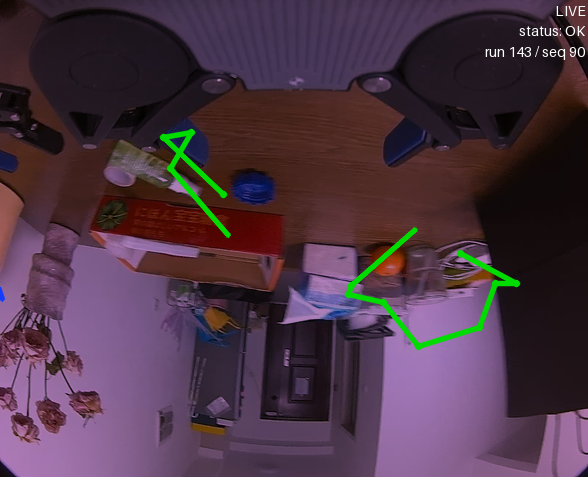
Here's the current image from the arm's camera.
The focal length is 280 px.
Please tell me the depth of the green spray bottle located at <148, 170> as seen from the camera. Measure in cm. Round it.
29
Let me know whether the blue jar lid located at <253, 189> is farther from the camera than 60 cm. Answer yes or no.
no
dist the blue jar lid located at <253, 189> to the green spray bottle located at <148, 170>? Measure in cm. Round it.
14
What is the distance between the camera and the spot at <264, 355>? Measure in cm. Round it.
441
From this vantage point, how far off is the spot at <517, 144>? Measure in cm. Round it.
23
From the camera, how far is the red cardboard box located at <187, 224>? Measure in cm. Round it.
39
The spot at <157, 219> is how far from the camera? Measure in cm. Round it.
39
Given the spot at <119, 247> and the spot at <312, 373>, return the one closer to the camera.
spot at <119, 247>
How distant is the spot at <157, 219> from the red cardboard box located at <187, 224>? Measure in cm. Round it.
5
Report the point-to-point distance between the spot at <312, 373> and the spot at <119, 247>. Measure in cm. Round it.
467
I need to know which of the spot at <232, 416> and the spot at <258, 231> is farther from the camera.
spot at <232, 416>
